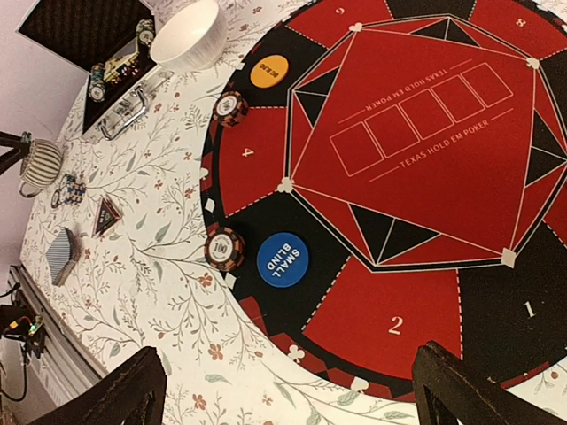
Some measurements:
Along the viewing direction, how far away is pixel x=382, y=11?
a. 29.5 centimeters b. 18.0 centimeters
a
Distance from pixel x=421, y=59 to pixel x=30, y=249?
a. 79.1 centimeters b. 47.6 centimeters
a
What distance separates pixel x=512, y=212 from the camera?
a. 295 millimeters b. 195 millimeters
b
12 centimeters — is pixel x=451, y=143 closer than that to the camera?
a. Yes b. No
b
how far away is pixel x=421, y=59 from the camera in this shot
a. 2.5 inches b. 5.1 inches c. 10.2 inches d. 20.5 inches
c
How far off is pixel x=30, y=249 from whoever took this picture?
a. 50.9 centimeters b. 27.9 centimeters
a
